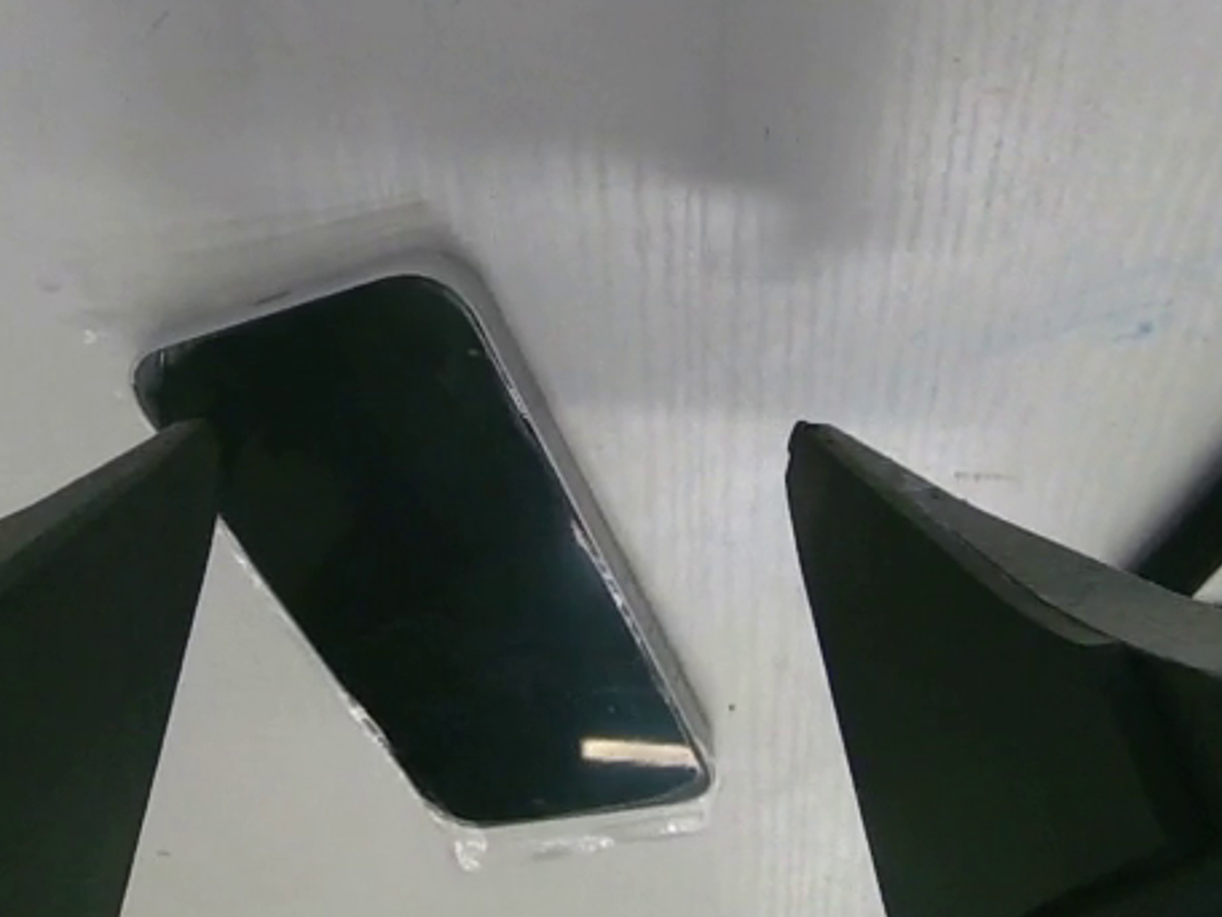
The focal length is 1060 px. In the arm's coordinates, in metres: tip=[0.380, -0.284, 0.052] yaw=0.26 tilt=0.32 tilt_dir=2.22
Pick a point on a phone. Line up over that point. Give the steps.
Phone: at (408, 505)
Spot straight below the gripper: (534, 289)
Offset right in the image ≈ -0.024 m
Offset up in the image ≈ -0.050 m
Image right, in the arm's axes = (cos(yaw), sin(yaw)) = (cos(0.26), sin(0.26)) = (0.966, 0.257)
Image up, in the arm's axes = (-sin(yaw), cos(yaw)) = (-0.257, 0.966)
Move = offset right × image right + offset up × image up = -0.024 × (0.966, 0.257) + (-0.050) × (-0.257, 0.966) = (-0.010, -0.054) m
Target = tip + move = (0.380, -0.284) + (-0.010, -0.054) = (0.370, -0.338) m
Distance to move = √((-0.010)² + (-0.054)²) = 0.055 m
Lined up before the move (within 0.02 m)? 0.055 ≥ 0.02, so no
